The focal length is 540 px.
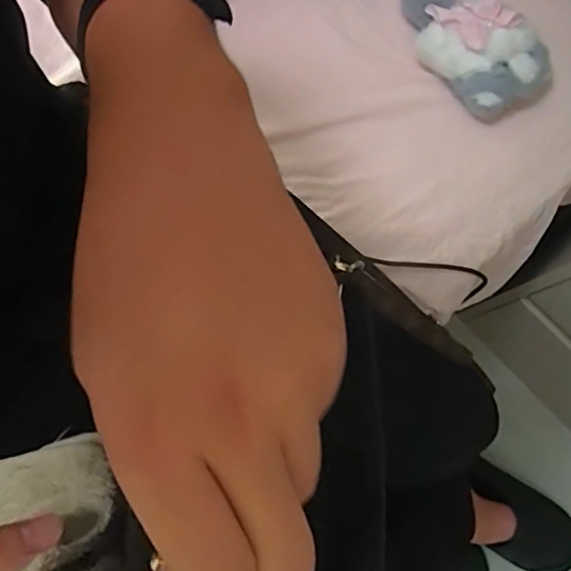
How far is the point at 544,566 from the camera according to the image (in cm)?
94.3

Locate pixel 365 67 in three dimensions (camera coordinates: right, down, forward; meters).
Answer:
(0.089, -0.245, 0.592)

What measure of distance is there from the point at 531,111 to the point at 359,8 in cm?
22.8

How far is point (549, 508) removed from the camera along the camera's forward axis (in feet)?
3.09

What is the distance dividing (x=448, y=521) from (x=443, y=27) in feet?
2.48

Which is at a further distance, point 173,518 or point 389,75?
point 389,75

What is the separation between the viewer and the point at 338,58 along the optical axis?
0.60 m

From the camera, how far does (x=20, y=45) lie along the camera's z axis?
36.7 centimetres

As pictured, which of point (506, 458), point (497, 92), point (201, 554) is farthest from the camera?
point (506, 458)

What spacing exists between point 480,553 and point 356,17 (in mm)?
837

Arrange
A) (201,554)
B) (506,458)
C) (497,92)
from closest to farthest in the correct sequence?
(201,554)
(497,92)
(506,458)

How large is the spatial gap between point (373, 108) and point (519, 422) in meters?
0.78

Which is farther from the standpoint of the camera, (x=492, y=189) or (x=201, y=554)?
(x=492, y=189)

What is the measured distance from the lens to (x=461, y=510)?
0.92 metres

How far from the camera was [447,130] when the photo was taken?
56.8 cm

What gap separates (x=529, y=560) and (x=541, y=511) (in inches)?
3.21

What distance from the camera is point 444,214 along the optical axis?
0.56 metres

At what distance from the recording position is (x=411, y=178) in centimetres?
56.6

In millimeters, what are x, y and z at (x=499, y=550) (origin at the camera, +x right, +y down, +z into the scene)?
(354, 435, 962)

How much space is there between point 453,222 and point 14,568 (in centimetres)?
48.4

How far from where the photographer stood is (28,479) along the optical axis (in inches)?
9.62

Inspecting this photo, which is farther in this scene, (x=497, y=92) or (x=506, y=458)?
(x=506, y=458)

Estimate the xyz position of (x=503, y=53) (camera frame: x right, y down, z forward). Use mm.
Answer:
(222, -239, 547)
